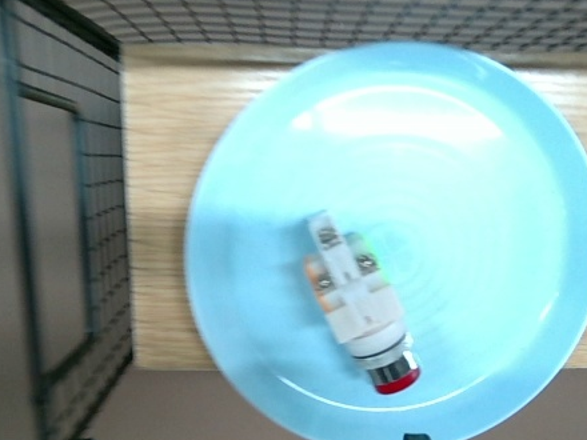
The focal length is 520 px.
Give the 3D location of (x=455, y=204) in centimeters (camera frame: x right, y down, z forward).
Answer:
(7.5, -0.7, 24.1)

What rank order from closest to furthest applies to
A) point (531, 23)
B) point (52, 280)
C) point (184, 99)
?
point (531, 23), point (184, 99), point (52, 280)

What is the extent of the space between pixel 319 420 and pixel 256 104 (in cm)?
14.7

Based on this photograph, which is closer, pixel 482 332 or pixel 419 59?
pixel 419 59

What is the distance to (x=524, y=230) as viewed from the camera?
243 mm

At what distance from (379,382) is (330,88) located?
12.8 cm

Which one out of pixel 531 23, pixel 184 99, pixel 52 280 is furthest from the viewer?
pixel 52 280

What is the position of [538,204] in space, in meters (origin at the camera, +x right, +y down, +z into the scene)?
(0.113, -0.007, 0.240)

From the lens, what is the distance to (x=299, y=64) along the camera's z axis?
0.233 m

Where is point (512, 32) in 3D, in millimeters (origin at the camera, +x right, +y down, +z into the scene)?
(91, -78, 220)

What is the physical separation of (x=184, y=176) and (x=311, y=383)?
0.115 metres

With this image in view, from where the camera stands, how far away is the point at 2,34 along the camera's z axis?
15.1 centimetres

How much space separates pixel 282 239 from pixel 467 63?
0.359ft

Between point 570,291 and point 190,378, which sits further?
point 190,378

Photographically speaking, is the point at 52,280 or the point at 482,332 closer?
the point at 482,332

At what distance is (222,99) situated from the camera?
23.4 centimetres

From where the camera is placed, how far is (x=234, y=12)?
20.3 cm

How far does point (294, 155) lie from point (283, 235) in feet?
0.120

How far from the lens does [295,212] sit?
237 millimetres

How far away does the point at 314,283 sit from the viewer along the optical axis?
8.38 inches

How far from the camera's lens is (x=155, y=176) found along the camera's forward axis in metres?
0.238

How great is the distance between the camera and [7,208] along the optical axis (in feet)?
1.296

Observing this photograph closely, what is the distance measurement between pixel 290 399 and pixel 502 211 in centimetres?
13.3
